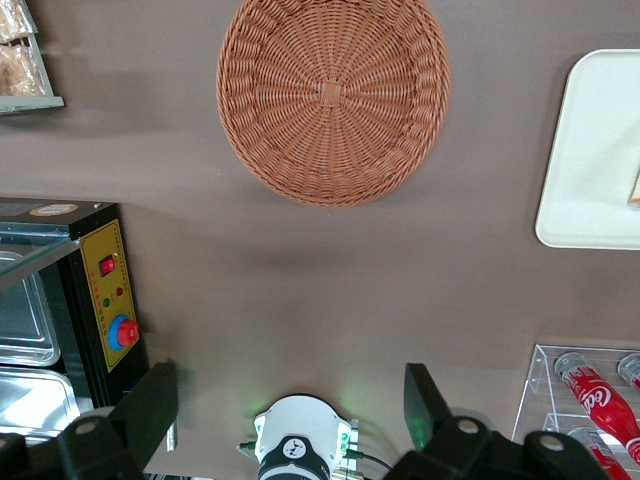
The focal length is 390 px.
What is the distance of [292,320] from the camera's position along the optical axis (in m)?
0.677

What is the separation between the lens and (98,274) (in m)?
0.574

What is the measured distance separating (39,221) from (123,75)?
9.23 inches

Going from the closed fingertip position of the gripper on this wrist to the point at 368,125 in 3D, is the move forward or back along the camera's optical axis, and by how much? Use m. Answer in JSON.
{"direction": "forward", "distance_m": 0.372}

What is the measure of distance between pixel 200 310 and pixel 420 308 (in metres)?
0.382

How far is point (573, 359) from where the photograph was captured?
632 millimetres

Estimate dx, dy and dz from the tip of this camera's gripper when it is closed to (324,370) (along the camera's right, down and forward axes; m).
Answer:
(0.015, 0.177, 0.548)

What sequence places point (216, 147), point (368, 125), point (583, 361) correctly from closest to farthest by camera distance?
point (368, 125)
point (216, 147)
point (583, 361)

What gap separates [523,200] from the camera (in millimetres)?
565

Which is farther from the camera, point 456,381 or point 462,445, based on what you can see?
point 456,381

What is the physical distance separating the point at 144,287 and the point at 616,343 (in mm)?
804

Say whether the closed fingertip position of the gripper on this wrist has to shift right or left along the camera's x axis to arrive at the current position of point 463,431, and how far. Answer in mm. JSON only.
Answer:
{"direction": "right", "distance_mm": 49}

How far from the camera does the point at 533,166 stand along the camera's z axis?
54.5cm

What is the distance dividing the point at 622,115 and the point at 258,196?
512 millimetres

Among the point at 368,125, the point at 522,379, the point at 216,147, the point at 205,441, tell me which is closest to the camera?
the point at 368,125

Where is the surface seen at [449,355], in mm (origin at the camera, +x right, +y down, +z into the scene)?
(221, 192, 674)

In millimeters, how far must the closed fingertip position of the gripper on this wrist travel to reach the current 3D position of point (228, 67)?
444

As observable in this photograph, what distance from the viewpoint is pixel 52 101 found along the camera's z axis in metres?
0.550

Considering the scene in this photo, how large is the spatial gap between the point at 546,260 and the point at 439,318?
187 mm

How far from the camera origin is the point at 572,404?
0.677 metres

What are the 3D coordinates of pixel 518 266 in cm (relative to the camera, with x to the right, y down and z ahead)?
(30.5, 3.3, 60.3)

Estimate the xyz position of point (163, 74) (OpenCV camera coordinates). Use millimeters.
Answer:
(-225, -242, 546)

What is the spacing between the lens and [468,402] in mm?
708

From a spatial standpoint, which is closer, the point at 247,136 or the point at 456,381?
the point at 247,136

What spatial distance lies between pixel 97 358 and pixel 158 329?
0.432 ft

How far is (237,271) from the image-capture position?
25.64 inches

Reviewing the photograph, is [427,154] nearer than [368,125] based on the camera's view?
Yes
